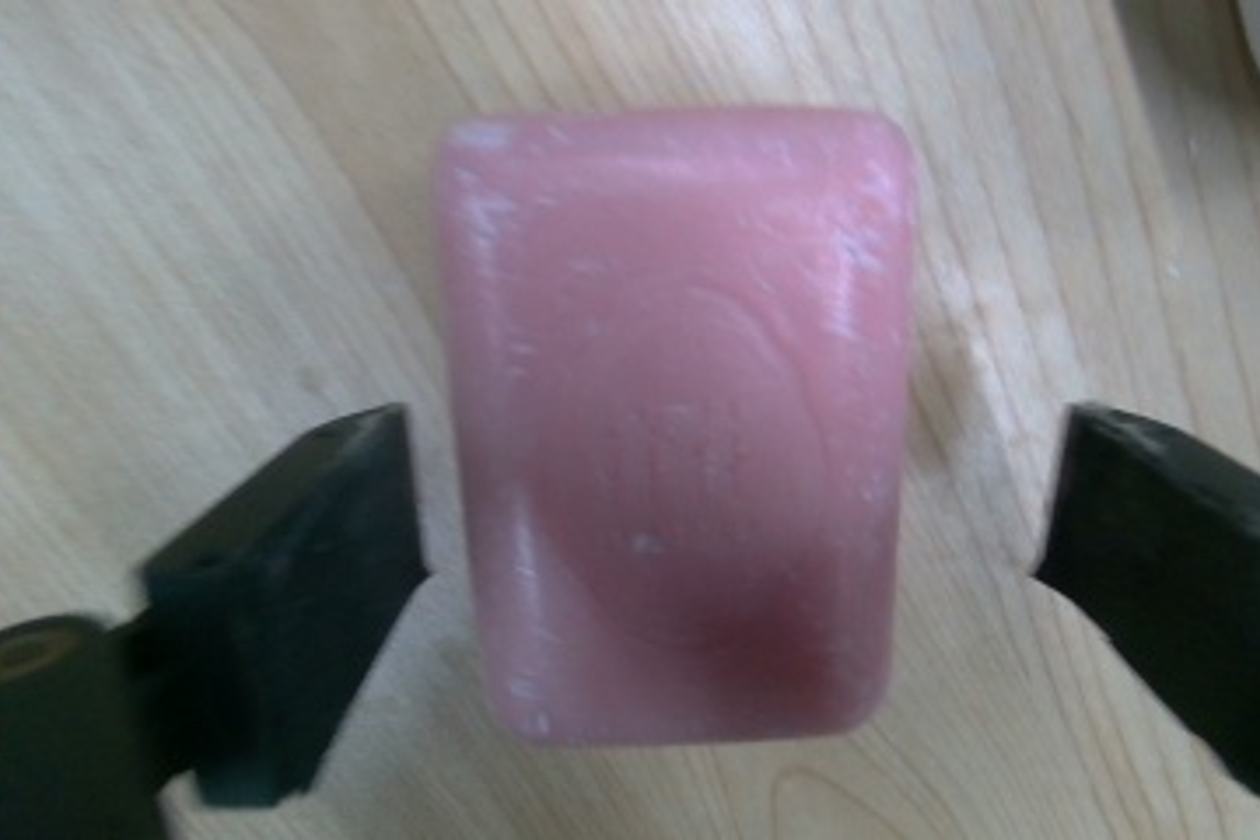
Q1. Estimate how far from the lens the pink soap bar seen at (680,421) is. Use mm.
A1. It's 70 millimetres away.

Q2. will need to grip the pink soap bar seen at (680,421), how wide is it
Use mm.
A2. Looks like 44 millimetres.

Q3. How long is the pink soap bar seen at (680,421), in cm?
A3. It measures roughly 6.6 centimetres.

